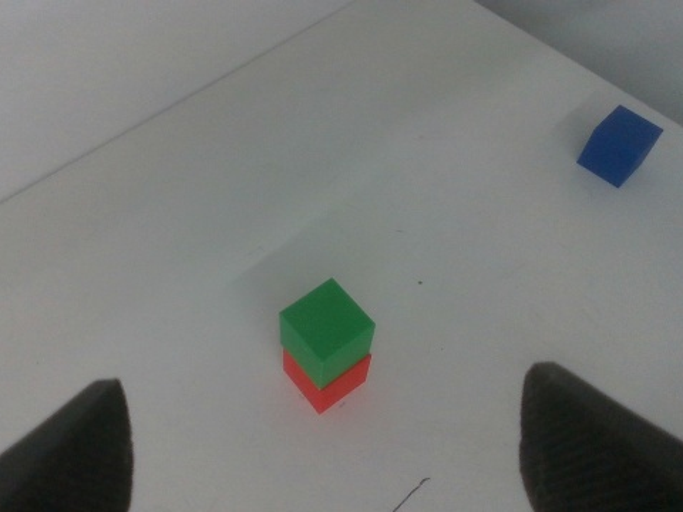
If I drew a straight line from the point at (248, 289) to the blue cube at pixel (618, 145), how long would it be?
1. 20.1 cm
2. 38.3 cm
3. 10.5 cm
2
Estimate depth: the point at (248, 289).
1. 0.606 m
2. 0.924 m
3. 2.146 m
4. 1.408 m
1
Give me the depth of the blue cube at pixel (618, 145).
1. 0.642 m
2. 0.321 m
1
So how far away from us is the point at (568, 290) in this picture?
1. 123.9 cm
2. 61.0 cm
2
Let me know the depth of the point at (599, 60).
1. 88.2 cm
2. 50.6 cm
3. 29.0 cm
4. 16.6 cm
1
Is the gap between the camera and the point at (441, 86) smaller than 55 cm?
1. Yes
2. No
2
